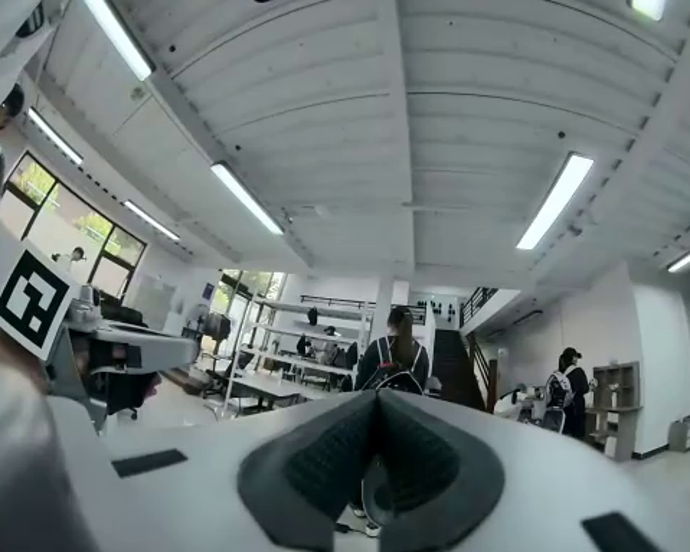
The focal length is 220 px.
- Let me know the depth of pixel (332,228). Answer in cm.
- That's 298.0 centimeters.
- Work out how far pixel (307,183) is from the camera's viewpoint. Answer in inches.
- The depth is 92.8 inches.
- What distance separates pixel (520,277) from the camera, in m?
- Somewhere near 2.796 meters.
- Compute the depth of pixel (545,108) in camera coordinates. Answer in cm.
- About 94.0 centimeters.
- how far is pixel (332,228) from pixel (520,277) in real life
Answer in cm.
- Roughly 305.1 centimeters in a straight line.
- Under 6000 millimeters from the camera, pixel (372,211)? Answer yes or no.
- Yes.
